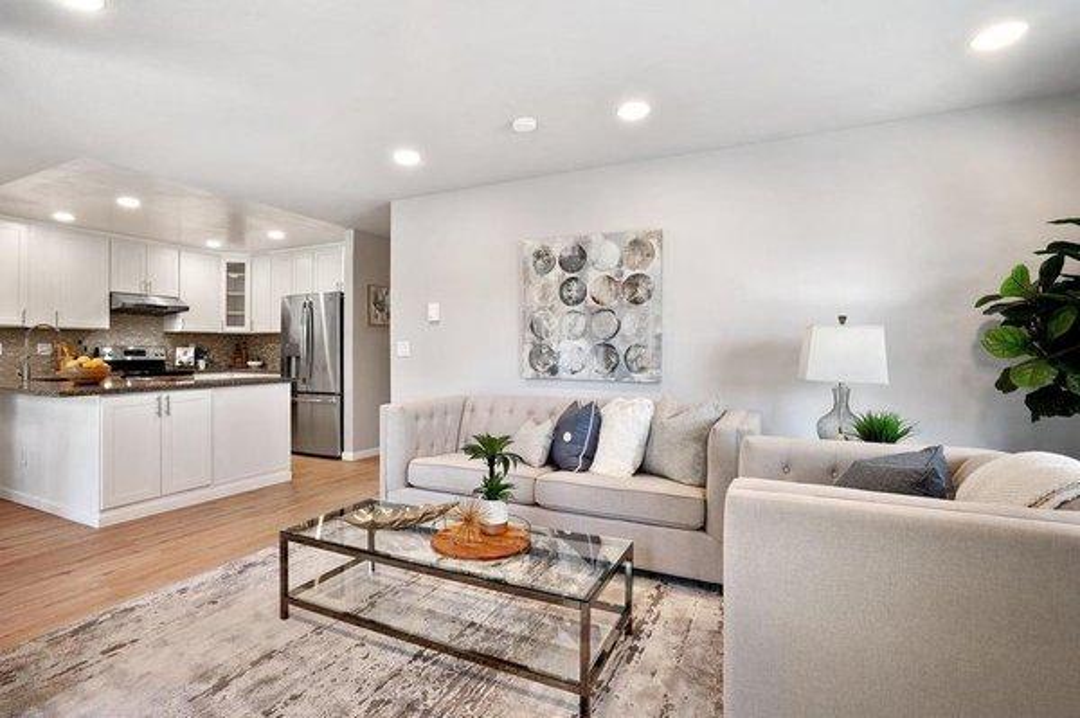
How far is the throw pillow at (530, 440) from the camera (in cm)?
299.0
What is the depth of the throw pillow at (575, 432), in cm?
289.8
